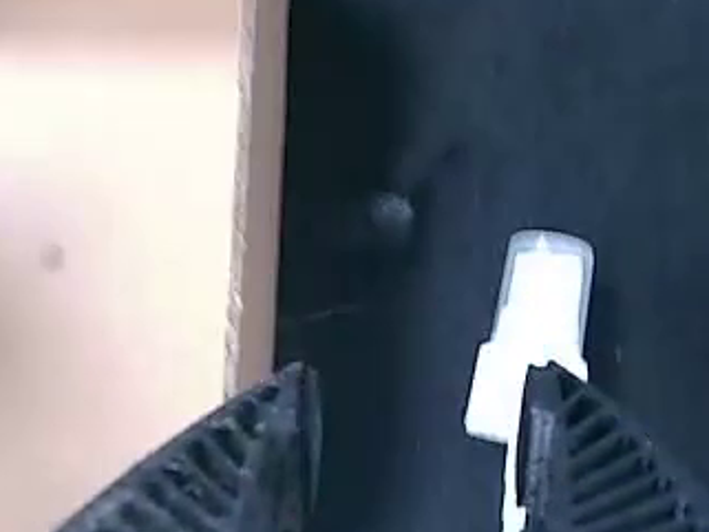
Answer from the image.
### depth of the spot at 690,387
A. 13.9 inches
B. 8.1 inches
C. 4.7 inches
B.

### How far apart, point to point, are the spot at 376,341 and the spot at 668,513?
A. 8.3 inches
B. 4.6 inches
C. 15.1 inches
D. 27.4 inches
B.

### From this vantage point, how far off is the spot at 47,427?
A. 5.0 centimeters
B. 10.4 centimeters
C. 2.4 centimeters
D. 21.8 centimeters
D.

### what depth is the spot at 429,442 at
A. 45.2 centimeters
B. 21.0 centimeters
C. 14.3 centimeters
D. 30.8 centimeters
B.

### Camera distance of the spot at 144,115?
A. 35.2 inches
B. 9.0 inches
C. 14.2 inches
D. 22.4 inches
B.

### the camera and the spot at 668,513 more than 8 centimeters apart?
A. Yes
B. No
A.

